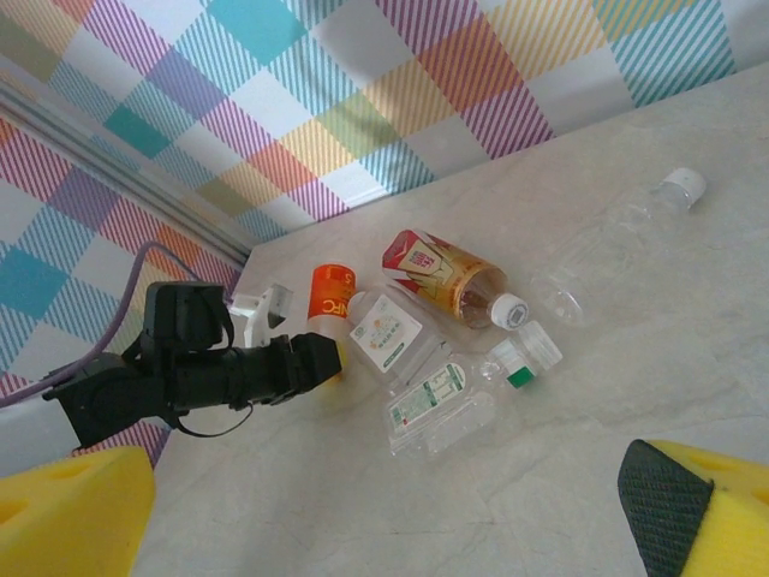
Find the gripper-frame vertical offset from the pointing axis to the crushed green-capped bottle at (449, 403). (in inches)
down 7.1in
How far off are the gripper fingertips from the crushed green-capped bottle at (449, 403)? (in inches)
11.9in
